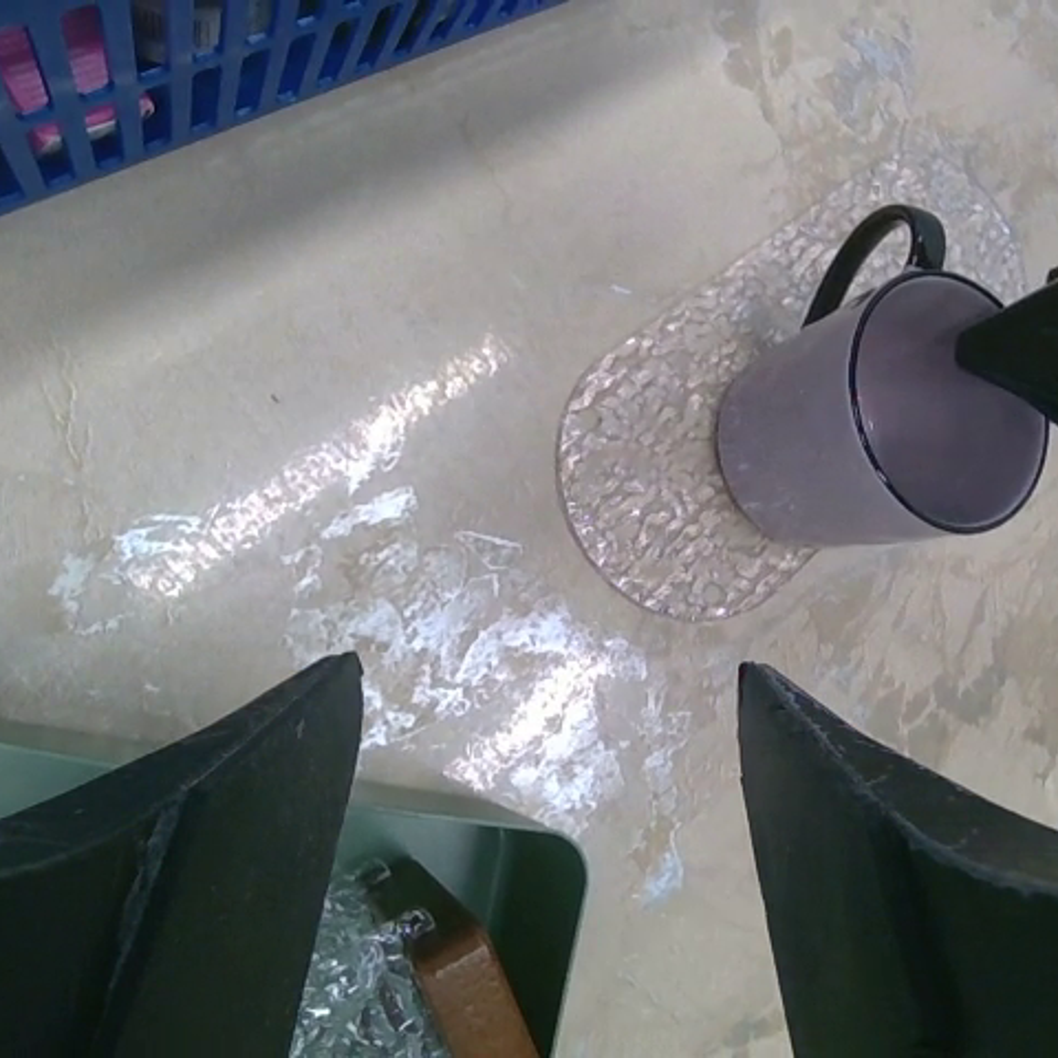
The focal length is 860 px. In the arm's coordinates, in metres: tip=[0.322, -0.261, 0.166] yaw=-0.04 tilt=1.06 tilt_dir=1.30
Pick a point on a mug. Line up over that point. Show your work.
Mug: at (856, 435)
Spot straight below the gripper: (391, 681)
Gap right in the picture ≈ 0.123 m
Gap up in the picture ≈ 0.075 m
Picture right, in the arm's axes = (cos(yaw), sin(yaw)) = (cos(-0.04), sin(-0.04)) = (0.999, -0.040)
Picture up, in the arm's axes = (-sin(yaw), cos(yaw)) = (0.040, 0.999)
Move = gap right × picture right + gap up × picture up = 0.123 × (0.999, -0.040) + 0.075 × (0.040, 0.999) = (0.126, 0.070) m
Goal = tip + move = (0.322, -0.261) + (0.126, 0.070) = (0.448, -0.191) m
Length of the move = √(0.126² + 0.070²) = 0.144 m
Lined up already (within 0.02 m)? 0.144 ≥ 0.02, so no
